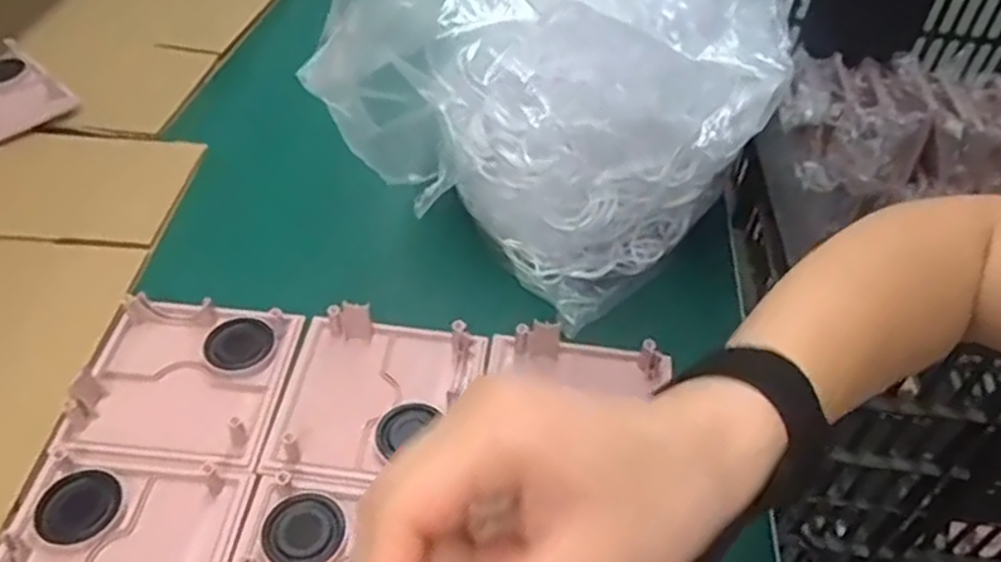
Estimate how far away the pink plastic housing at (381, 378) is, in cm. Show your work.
Edges: (308, 328), (483, 370)
Real span ≈ 10.1 cm
Span in pixels = √((483 − 308)² + (370 − 328)²) = 180 px
Focal length ≈ 770 px
Distance = focal length × real span ÷ span in pixels = 770 × 10.1 ÷ 180 = 43.2 cm
